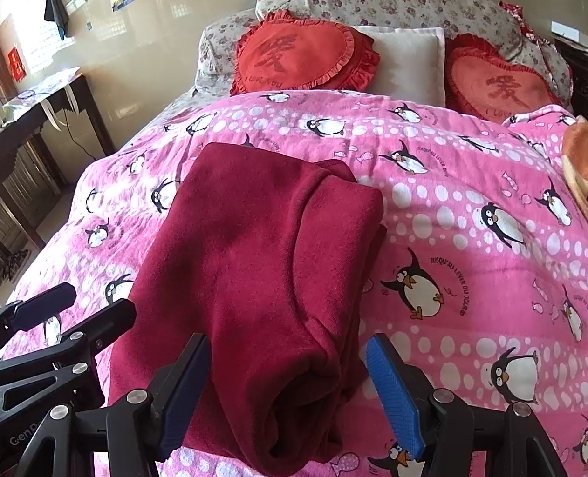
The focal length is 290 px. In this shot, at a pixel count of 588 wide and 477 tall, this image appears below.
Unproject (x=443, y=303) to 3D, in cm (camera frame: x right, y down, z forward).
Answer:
(12.2, 5.0, 20.7)

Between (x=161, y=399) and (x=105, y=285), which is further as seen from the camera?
(x=105, y=285)

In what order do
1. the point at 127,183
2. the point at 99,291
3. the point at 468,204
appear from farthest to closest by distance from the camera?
the point at 127,183 → the point at 99,291 → the point at 468,204

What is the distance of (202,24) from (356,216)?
131.5 cm

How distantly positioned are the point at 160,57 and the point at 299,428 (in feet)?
5.087

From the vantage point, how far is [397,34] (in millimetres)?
622

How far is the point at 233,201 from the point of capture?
23.3 centimetres

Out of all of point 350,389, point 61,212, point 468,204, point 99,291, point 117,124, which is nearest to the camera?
point 350,389

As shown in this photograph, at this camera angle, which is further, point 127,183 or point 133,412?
point 127,183

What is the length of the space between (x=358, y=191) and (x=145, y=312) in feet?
0.582

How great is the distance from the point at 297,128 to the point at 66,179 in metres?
2.395

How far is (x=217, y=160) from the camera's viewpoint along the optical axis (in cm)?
25.9

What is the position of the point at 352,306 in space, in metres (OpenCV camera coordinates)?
(0.033, 0.039, 0.160)

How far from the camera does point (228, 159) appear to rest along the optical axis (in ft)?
0.845

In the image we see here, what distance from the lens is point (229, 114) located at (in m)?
0.389

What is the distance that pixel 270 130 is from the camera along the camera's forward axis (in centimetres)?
35.5

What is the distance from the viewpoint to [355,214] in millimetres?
189

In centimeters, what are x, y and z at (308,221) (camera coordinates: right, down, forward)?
(1.0, -1.2, 20.2)

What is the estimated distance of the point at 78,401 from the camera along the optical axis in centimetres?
7.4

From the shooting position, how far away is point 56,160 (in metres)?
1.658

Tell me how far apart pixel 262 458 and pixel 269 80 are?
0.756 meters

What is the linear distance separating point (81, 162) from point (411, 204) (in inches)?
87.77

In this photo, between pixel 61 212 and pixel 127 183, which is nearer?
pixel 127 183
